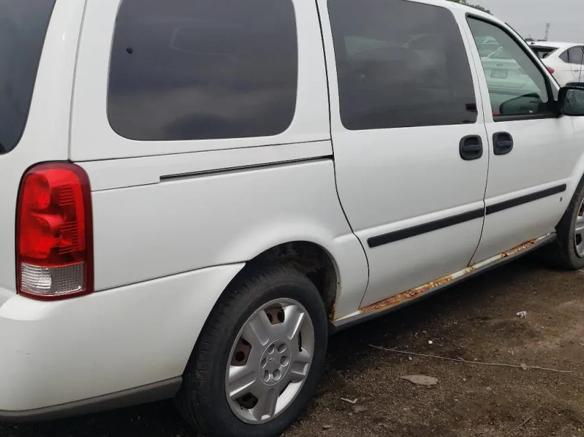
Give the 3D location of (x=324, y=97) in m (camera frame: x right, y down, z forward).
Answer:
(0.13, -0.48, 2.73)

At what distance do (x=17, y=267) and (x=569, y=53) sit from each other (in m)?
13.2

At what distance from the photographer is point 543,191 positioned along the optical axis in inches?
166

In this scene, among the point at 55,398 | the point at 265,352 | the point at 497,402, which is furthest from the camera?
the point at 497,402

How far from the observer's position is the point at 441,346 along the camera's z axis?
3739 mm

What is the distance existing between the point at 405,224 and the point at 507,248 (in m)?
1.26

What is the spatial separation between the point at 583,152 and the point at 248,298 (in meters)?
3.07

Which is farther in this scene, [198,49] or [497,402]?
[497,402]

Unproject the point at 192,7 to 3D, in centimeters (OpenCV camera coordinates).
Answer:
(-34, -73, 235)

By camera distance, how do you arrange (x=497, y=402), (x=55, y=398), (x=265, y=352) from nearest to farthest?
(x=55, y=398)
(x=265, y=352)
(x=497, y=402)

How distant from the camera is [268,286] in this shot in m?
2.53

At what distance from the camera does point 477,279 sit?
4872 millimetres

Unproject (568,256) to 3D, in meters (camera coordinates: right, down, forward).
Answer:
(1.89, 0.26, 4.86)

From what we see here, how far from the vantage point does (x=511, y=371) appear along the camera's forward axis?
347 cm

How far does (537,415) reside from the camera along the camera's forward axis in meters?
3.05

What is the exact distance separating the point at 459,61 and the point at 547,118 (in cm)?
94

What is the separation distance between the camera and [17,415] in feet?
6.71

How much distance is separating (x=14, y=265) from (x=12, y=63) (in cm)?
63

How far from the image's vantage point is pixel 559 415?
3060 mm

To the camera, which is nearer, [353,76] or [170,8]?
[170,8]

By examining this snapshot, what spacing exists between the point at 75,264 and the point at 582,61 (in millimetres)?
13652

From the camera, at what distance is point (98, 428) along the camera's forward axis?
9.08 feet

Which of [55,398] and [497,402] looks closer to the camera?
[55,398]
